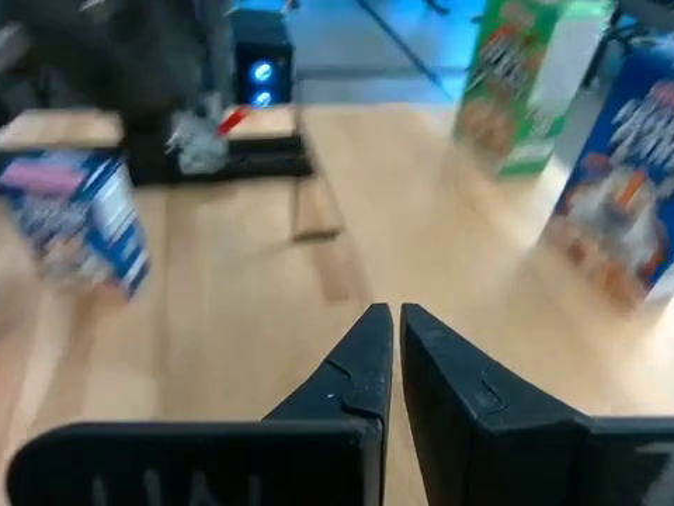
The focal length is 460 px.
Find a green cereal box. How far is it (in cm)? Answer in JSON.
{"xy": [539, 34], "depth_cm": 27.7}
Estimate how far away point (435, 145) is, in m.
0.369
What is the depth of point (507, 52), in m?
0.307
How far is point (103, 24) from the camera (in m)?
0.179
